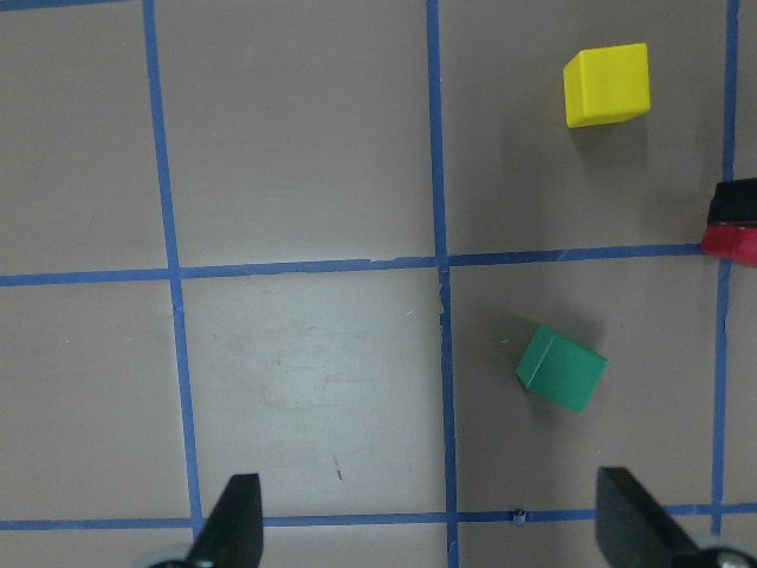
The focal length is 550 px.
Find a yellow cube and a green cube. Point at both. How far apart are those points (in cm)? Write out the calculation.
Yellow cube: at (606, 79), depth ≈ 41.1 cm
Green cube: at (558, 369), depth ≈ 44.0 cm
Gap in the image plane ≈ 22.2 cm
Depth gap = 44.0 − 41.1 = 2.9 cm
Total distance = √(gap in the image plane² + depth gap²) = √(22.2² + 2.9²) = 22.4 cm
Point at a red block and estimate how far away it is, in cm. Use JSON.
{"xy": [731, 243], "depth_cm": 43.2}
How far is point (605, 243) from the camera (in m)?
0.477
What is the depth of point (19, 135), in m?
0.482
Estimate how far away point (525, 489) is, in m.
0.513
